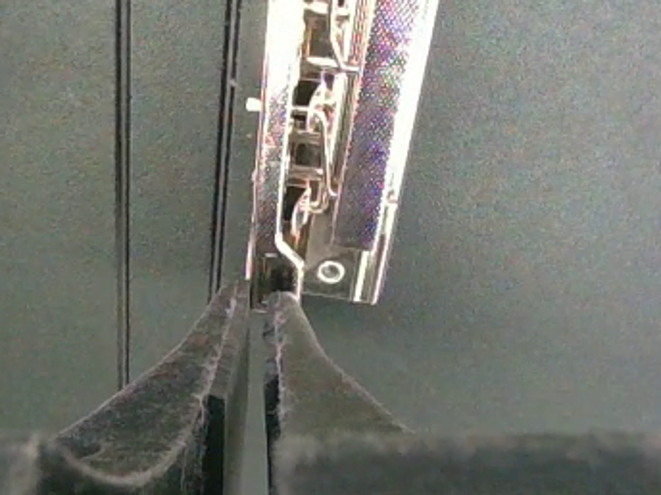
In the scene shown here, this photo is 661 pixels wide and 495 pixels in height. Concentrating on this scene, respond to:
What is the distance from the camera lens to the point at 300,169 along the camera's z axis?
141 millimetres

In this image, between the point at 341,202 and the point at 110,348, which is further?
the point at 110,348

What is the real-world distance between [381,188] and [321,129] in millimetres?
17

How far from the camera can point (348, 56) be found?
0.425ft

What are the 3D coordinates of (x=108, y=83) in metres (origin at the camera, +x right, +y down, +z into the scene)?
(-0.042, -0.031, 0.138)

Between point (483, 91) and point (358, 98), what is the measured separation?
0.02m

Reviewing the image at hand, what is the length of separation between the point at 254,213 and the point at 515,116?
52mm

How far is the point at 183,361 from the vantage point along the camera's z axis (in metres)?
0.10

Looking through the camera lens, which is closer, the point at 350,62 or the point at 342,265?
the point at 350,62

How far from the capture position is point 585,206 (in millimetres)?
150

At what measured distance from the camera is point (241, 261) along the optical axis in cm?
15.8

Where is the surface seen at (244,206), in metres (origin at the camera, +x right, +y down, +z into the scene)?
(-0.017, -0.008, 0.151)

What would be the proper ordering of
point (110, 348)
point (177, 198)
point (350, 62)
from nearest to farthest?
point (350, 62)
point (177, 198)
point (110, 348)

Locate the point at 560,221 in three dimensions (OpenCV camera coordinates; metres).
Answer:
(0.046, -0.005, 0.152)

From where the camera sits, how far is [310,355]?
0.11 metres

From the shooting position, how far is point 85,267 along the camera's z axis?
0.525 feet

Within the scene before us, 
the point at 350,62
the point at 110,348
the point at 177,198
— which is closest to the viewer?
the point at 350,62

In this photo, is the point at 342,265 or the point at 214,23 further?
the point at 342,265

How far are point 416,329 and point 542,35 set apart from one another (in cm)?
6.8

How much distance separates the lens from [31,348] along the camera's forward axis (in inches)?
6.79

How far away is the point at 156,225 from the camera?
0.15 m

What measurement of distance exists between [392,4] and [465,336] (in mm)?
76

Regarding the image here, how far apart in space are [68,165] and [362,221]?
2.34 inches
